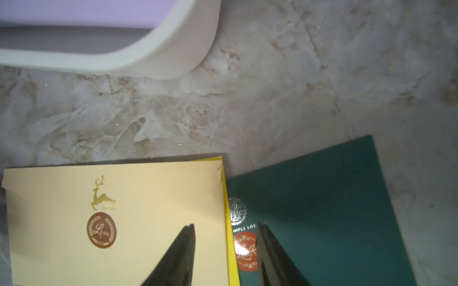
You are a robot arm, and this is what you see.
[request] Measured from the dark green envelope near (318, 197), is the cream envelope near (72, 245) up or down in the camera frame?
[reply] Down.
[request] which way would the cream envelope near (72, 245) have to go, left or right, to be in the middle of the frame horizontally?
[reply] Right.
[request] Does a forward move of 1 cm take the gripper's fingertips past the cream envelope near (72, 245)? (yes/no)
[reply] No.
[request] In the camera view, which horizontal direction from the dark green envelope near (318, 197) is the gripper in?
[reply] Left.
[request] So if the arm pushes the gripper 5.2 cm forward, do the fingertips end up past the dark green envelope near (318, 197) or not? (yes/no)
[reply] Yes.
